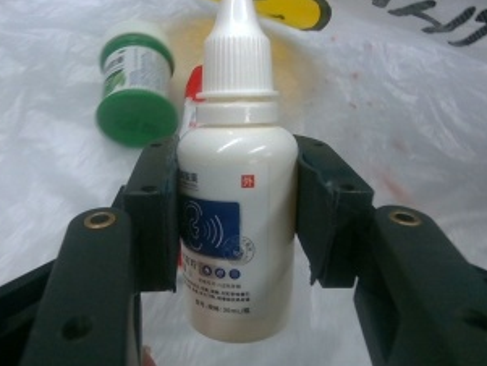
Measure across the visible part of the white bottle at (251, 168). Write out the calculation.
Actual size ≈ 3.0 cm
Endpoints: (180, 168), (295, 168)
Size in the image = 295 − 180 = 115 px
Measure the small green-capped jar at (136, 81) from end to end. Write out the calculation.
Actual size ≈ 6.5 cm
Endpoints: (136, 21), (136, 144)
Size in the image = 144 − 21 = 123 px
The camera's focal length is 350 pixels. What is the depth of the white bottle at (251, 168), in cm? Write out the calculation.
Depth = focal length × actual size ÷ size in the image = 350 × 3.0 ÷ 115 = 9.1 cm
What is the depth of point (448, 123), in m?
0.209
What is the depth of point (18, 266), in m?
0.150
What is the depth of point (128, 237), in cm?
6.9
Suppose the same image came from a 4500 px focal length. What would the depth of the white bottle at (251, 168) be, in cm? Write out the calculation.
Depth = focal length × actual size ÷ size in the image = 4500 × 3.0 ÷ 115 = 117.4 cm
